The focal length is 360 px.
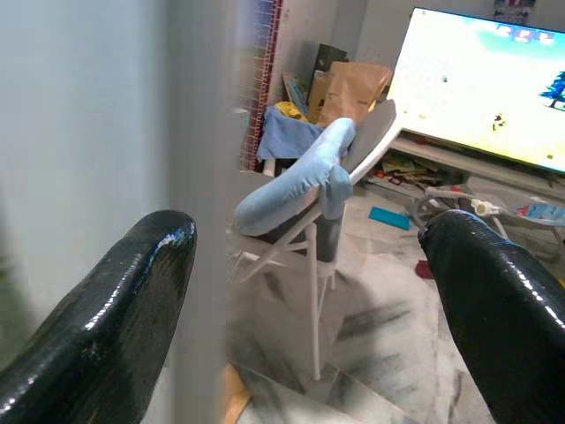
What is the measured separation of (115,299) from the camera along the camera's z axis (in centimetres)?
6.1

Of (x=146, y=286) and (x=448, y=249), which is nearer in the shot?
(x=146, y=286)

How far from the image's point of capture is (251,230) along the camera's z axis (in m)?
0.80

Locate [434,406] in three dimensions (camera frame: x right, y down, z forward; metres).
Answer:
(0.418, 0.540, 0.967)

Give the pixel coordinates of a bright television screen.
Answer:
(485, 79)

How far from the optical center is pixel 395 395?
0.97 meters

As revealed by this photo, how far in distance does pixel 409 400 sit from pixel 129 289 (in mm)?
1104

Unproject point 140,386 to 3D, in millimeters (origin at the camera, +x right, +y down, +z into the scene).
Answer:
(-28, 35, 70)

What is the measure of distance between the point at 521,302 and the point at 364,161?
66.1cm

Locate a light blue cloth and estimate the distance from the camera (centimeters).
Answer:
(291, 181), 71.6 centimeters

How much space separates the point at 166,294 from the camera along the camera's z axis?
7.7 cm

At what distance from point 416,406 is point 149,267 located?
110.1cm

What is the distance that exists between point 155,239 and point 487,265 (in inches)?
2.75

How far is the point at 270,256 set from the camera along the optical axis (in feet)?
2.74

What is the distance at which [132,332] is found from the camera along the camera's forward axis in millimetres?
64

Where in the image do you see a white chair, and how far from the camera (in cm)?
(353, 159), 76.4 cm

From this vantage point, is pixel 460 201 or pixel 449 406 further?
pixel 460 201

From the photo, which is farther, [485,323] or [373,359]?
[373,359]

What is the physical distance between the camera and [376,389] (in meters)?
0.98

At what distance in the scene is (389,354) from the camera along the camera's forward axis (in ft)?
3.57
